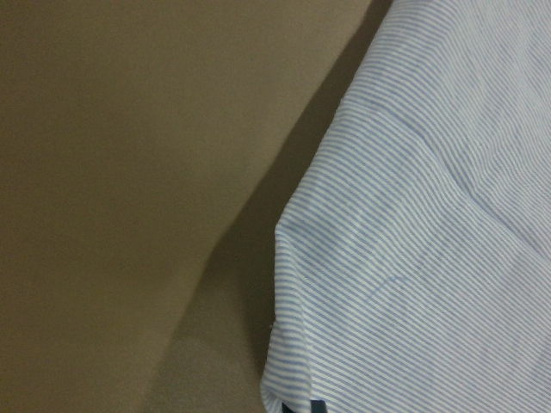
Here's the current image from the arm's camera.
- am i right that pixel column 420, row 175 is further from camera than pixel column 95, row 348
Yes or no?
- yes
- From the camera, how far is pixel column 345, row 349?
- ~181 mm
- Pixel column 388, row 397 — depth?
- ~191 mm
